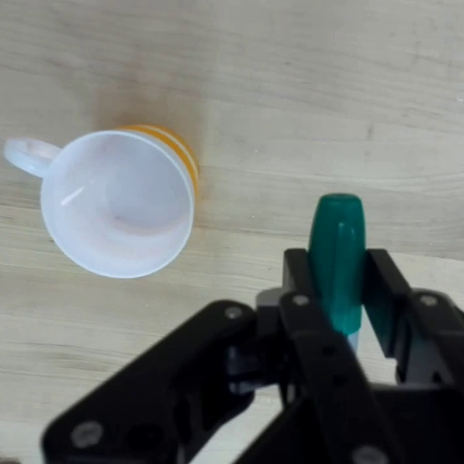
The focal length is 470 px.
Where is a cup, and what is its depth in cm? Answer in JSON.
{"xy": [119, 185], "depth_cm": 30.3}
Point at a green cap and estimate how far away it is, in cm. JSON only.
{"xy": [337, 232], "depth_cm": 16.6}
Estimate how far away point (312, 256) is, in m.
0.18
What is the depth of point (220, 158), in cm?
30.8
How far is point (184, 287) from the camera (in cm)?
33.5
